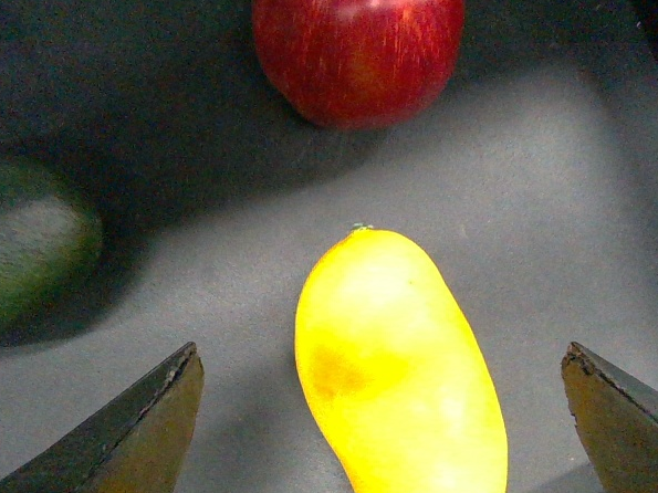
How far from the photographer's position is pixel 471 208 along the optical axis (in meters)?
0.19

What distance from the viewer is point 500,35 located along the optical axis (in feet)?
0.65

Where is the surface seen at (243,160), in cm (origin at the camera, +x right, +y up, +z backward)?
(-3.4, 3.5, -17.9)

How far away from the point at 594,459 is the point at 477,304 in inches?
3.81

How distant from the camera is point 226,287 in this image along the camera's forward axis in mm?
172

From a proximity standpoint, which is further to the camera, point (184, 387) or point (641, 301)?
point (641, 301)

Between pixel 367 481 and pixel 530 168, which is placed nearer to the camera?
pixel 367 481

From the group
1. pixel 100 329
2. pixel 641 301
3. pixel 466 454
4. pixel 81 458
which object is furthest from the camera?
pixel 641 301

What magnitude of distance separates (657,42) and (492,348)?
0.544 feet

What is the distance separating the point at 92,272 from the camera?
161mm

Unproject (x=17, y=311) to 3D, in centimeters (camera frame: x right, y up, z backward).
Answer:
(-9.6, -2.0, -13.5)

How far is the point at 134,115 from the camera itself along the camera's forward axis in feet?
0.58

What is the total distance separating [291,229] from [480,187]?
0.08 metres

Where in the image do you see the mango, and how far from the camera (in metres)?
[398, 350], 0.124 metres

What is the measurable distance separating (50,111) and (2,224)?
68mm

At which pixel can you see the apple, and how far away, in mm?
(359, 41), 124 mm

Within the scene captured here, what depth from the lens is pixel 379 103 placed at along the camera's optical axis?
14.4 cm

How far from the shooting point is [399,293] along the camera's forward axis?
12.8 centimetres

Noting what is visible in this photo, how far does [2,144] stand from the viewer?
0.557 ft
